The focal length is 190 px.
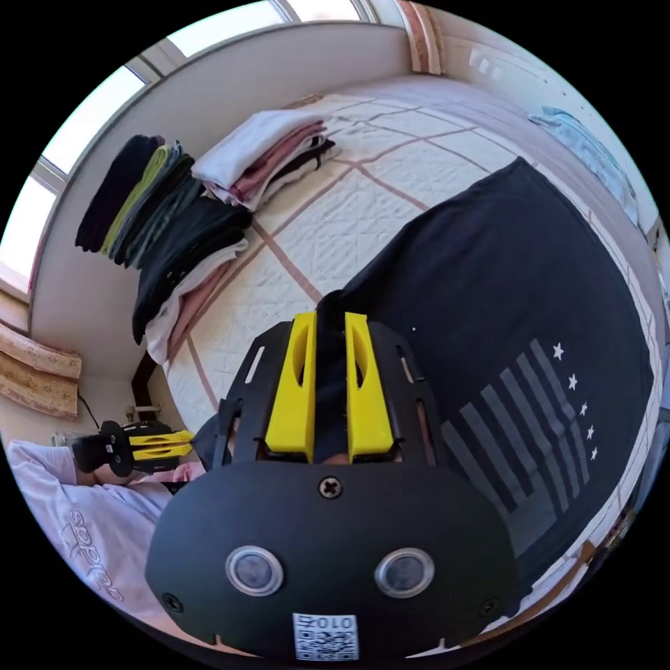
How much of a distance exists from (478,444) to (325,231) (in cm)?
30.3

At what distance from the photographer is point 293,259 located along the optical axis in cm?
23.7

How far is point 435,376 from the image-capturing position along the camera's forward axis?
169 millimetres

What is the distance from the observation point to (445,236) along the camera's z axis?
0.19m

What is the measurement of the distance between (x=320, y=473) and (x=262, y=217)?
0.35m

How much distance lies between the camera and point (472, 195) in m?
0.19

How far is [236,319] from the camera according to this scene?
0.24 m

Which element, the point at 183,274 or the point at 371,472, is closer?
the point at 371,472

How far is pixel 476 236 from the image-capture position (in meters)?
0.18

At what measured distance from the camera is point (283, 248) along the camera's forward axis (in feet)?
0.80

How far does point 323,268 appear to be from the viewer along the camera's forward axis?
0.733ft

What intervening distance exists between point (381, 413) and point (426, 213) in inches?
9.83

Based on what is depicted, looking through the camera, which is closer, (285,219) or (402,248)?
(402,248)

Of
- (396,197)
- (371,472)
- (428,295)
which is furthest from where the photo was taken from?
(396,197)

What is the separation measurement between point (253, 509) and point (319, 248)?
0.828 ft

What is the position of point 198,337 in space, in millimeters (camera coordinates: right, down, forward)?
(-205, -5, 251)

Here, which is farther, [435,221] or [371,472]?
[435,221]

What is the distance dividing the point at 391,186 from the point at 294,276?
19.8 cm

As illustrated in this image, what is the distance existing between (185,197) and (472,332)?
2.309ft

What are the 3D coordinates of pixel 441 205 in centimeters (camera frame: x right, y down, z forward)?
(13.9, -17.7, 19.7)

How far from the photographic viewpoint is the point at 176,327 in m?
0.25

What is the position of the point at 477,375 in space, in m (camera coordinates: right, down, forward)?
(0.138, 0.033, 0.158)

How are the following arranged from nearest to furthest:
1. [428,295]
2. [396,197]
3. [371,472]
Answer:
[371,472]
[428,295]
[396,197]
